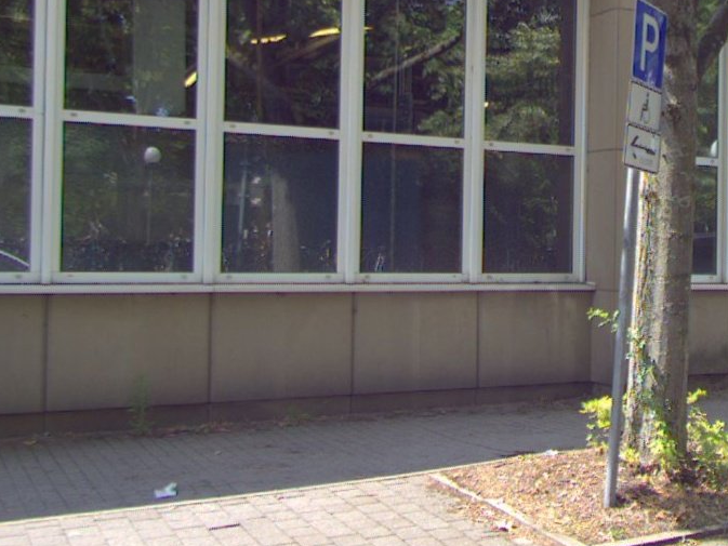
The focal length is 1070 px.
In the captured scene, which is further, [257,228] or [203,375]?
[257,228]

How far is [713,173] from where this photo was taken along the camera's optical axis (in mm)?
10570

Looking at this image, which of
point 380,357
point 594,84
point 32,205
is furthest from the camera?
point 594,84

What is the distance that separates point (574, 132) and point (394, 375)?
2.83m

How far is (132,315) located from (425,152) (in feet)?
12.2

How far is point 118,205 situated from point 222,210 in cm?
89

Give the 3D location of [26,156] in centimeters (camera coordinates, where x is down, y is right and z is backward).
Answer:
(-82, -240, -807)

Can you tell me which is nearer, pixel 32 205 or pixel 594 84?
pixel 32 205

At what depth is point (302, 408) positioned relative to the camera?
884 centimetres

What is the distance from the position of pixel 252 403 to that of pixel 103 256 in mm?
1992

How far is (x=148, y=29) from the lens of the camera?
9.75 metres

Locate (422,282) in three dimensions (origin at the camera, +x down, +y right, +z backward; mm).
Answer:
(79, 509, -9084)

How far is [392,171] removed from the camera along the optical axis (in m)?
10.1

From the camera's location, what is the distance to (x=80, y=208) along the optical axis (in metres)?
9.35

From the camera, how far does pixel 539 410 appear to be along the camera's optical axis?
9163mm

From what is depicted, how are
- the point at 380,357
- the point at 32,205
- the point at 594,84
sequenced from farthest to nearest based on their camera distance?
the point at 594,84 > the point at 380,357 > the point at 32,205

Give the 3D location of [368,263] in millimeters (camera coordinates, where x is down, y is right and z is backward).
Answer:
(-90, 64, -10018)

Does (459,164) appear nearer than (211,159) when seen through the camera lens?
No

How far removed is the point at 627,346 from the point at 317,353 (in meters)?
3.29

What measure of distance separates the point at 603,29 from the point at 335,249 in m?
3.16

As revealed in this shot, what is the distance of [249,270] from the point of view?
9895 millimetres

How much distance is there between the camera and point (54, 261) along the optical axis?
871 centimetres

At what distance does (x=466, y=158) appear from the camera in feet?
30.8
